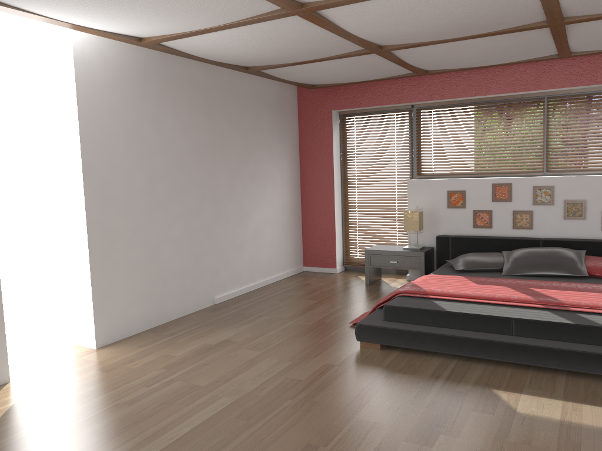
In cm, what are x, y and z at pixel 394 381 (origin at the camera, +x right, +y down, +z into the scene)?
(59, 99, 331)

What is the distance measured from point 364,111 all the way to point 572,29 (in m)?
2.84

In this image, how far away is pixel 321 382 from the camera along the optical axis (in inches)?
131

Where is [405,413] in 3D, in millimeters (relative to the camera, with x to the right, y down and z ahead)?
(577, 1036, 2866)

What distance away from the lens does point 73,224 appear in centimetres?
410

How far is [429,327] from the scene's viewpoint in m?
3.78

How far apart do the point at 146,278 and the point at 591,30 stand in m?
4.16

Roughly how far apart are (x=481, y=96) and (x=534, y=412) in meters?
3.86

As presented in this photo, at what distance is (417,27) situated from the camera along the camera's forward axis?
3.64 m

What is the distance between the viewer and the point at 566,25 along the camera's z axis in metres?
3.99

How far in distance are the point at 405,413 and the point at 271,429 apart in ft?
2.44

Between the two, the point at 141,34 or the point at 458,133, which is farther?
the point at 458,133

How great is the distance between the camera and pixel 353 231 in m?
6.86

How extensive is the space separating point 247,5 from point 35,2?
121 centimetres

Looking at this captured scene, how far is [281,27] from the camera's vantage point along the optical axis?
12.1 feet

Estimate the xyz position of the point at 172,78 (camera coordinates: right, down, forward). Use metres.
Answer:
(-1.19, -1.36, 4.82)

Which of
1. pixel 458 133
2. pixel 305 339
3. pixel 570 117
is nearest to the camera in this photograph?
pixel 305 339

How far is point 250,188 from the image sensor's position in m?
5.95

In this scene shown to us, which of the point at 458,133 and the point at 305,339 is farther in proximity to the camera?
the point at 458,133

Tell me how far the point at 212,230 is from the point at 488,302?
2801mm

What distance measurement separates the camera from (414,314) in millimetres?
3863

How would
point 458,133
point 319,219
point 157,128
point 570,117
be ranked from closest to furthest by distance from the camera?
point 157,128 < point 570,117 < point 458,133 < point 319,219

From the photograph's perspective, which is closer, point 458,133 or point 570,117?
point 570,117
